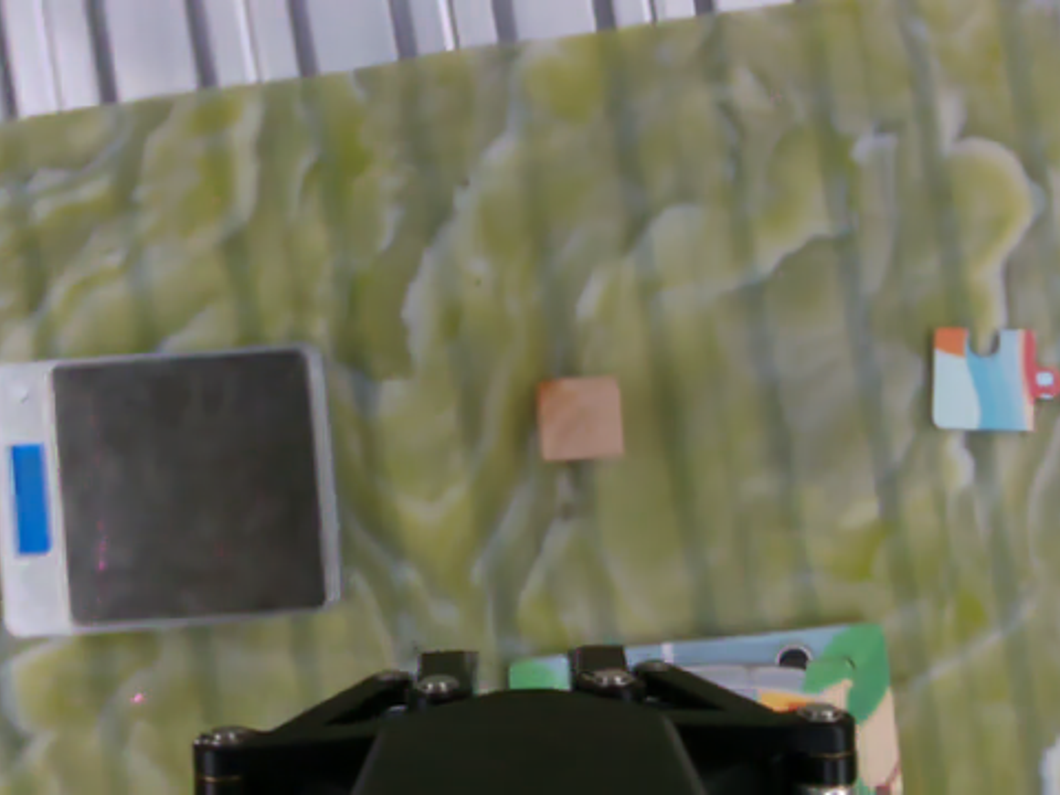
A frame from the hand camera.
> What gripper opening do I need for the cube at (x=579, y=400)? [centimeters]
Close to 3.2 centimeters.
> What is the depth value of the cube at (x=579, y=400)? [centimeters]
38.9 centimeters, roughly.
